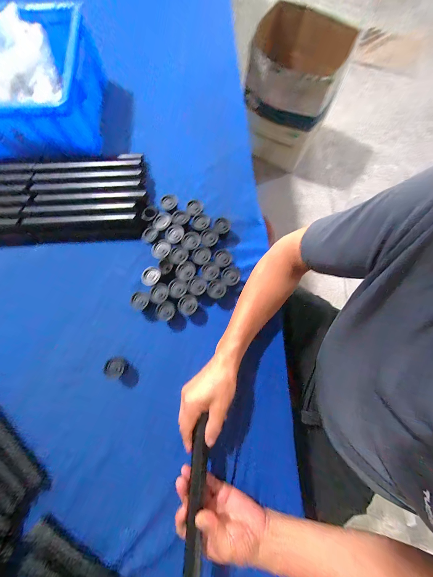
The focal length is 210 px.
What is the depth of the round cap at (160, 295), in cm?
40.4
